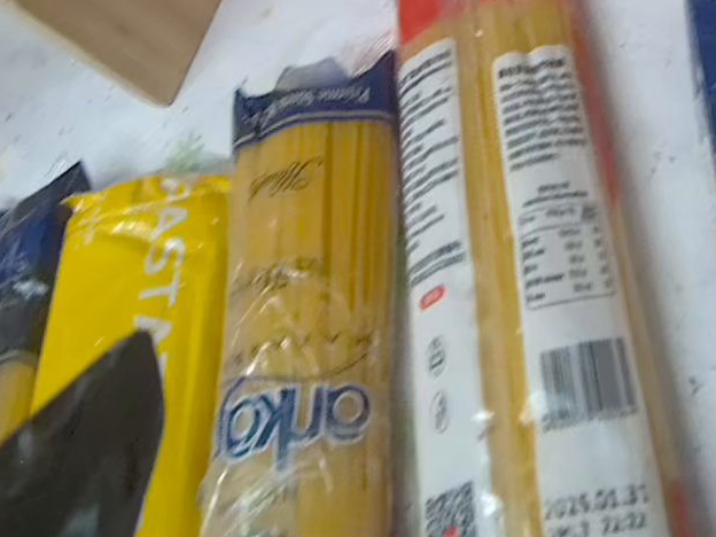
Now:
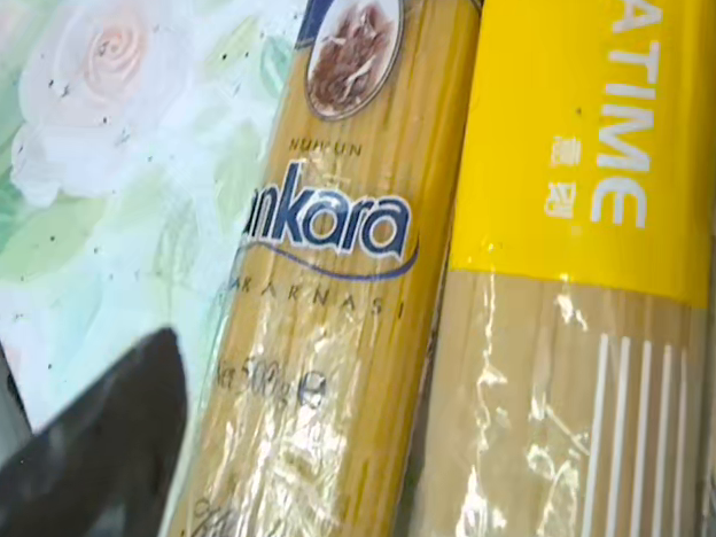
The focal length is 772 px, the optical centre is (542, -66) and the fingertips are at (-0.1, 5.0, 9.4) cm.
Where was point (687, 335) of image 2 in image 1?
out of view
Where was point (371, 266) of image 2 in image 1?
out of view
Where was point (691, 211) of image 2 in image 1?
[186, 494]
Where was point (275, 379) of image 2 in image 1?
out of view
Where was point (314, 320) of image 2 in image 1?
out of view
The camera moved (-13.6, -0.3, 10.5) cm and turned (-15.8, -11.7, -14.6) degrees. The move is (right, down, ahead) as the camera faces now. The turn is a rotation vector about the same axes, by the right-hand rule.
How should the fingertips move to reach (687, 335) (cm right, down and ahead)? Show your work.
In image 1: out of view, so can't triangulate
Estimated depth ≈ 20.5 cm
Right of the camera ≈ 3.9 cm
Down from the camera ≈ 9.9 cm
From the fingertips = (right, down, depth) − fingertips = (3.9, 9.9, 20.5) − (-0.1, 5.0, 9.4) = (4.0, 4.9, 11.1) cm
If I closed now, would that point be between the fingertips? no
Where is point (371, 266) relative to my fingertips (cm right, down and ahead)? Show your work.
In image 1: out of view, so can't triangulate
Estimated depth ≈ 23.6 cm
Right of the camera ≈ -5.2 cm
Down from the camera ≈ 9.4 cm
From the fingertips = (right, down, depth) − fingertips = (-5.2, 9.4, 23.6) − (-0.1, 5.0, 9.4) = (-5.1, 4.4, 14.2) cm
If I closed now, would that point be between the fingertips? no
